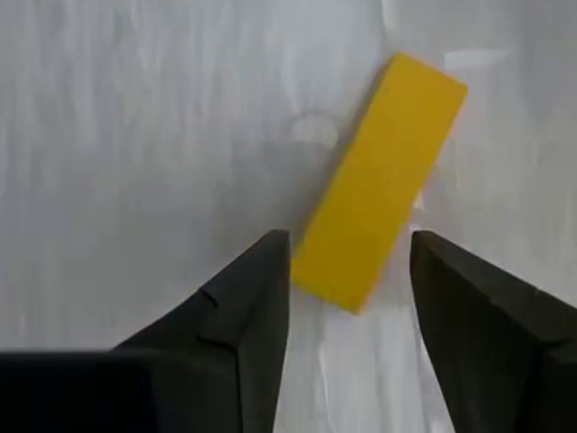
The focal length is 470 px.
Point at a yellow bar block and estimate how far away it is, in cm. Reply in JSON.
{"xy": [381, 181], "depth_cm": 13.7}
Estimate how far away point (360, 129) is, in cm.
13.9
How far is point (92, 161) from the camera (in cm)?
14.7
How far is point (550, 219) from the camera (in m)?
0.152
